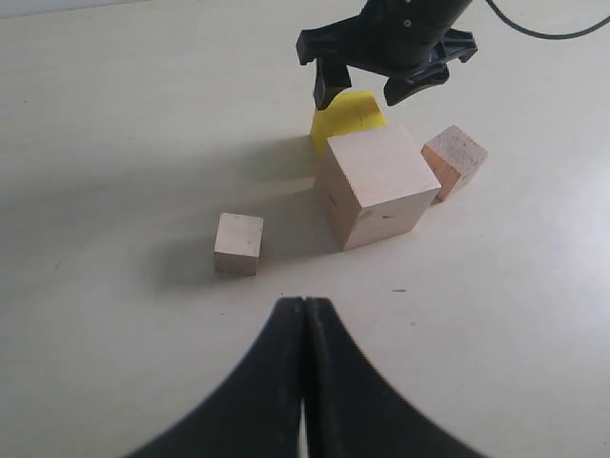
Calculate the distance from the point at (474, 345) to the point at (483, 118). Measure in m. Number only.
0.291
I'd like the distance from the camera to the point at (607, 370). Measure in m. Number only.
0.424
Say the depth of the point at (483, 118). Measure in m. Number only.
0.581
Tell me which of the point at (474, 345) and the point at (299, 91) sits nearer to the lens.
point at (474, 345)
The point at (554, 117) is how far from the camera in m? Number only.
0.598
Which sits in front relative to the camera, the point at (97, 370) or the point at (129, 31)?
point at (97, 370)
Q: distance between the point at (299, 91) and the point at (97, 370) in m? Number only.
0.367
